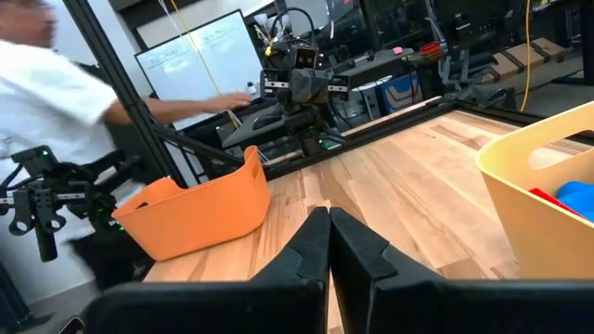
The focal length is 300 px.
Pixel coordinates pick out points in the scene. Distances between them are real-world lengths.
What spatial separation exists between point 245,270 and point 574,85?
3597 millimetres

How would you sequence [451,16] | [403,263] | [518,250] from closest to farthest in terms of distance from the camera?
[403,263], [518,250], [451,16]

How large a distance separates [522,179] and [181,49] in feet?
11.18

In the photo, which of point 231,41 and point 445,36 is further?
point 231,41

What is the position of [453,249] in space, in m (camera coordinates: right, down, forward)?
(0.166, 0.090, 0.330)

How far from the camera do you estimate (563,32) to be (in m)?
3.47

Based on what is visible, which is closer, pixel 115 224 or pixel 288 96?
pixel 288 96

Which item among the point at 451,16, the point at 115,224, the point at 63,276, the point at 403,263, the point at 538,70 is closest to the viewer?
the point at 403,263

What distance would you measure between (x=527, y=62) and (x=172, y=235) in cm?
401.1

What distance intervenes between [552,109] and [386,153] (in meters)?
2.67

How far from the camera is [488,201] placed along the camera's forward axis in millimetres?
381

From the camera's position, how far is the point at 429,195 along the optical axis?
0.45 meters

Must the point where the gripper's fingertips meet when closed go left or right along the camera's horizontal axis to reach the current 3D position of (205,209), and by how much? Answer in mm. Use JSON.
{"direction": "left", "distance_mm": 175}

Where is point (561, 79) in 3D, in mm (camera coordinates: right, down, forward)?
(2583, -886, 2985)

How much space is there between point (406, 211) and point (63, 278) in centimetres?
337.3

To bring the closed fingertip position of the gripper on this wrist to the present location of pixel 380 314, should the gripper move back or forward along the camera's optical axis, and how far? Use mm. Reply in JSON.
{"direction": "back", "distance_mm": 54}

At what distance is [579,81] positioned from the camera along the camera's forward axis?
9.188 feet

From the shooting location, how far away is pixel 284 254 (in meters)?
0.07

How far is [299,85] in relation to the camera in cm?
55.9

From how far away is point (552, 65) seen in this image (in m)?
3.40

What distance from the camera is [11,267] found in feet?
8.49

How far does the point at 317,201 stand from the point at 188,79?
10.074ft

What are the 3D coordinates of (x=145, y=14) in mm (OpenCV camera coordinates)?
(-1603, -1560, 3033)

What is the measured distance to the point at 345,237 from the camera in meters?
0.08

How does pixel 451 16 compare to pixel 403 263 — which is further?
pixel 451 16

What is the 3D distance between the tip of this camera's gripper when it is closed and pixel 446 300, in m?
0.07

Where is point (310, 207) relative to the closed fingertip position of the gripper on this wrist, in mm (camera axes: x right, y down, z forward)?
(3, 54, 445)
